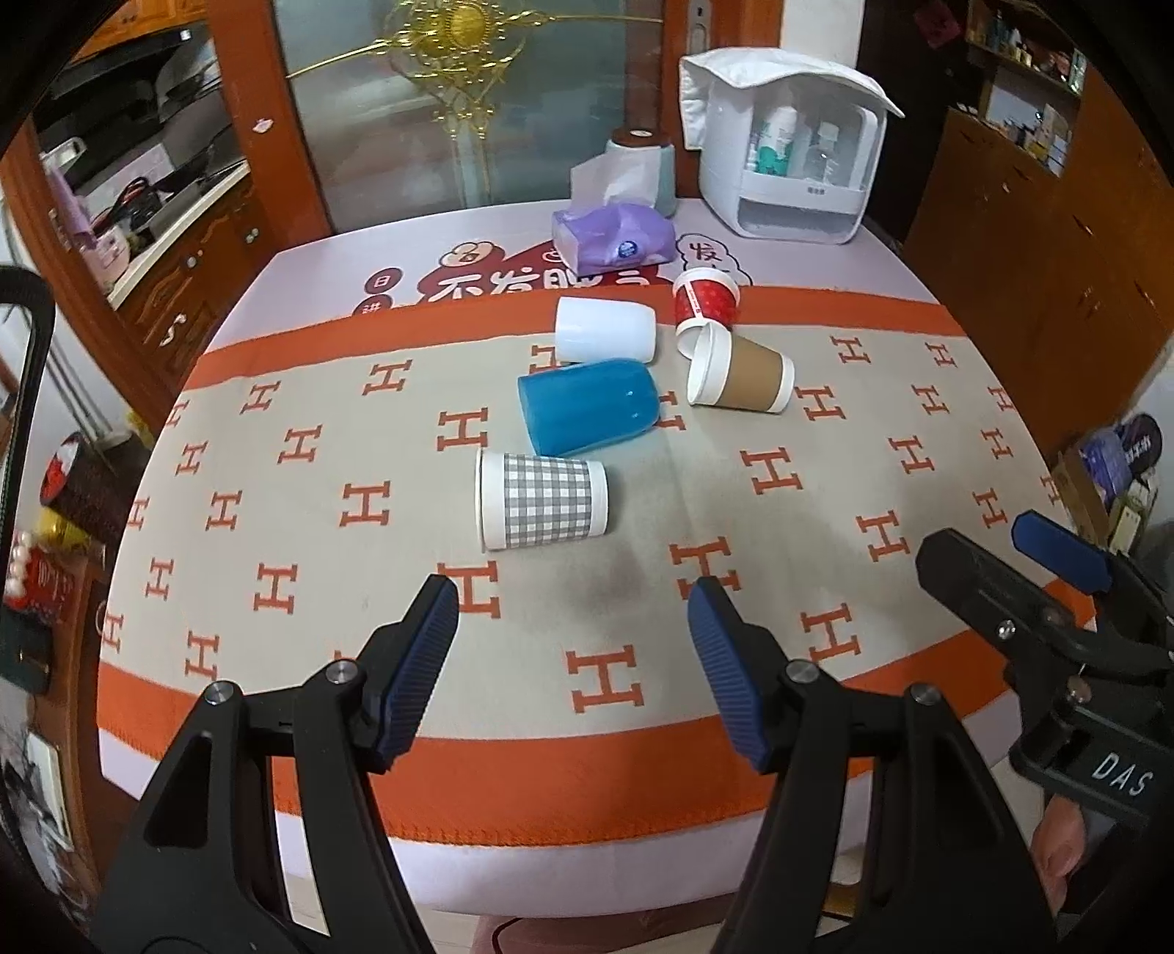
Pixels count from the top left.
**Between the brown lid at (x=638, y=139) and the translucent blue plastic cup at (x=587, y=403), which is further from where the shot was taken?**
The brown lid

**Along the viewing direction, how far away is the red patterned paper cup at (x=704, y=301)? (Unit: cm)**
Approx. 41.5 centimeters

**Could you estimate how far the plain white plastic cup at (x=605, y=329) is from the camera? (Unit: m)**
Approx. 0.405 meters

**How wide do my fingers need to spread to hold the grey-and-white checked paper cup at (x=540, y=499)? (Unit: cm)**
Approx. 6.1 centimeters

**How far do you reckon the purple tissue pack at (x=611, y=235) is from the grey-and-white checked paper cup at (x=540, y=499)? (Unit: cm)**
Approx. 37.8 centimeters

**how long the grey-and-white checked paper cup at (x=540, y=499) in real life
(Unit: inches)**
Approx. 3.5 inches

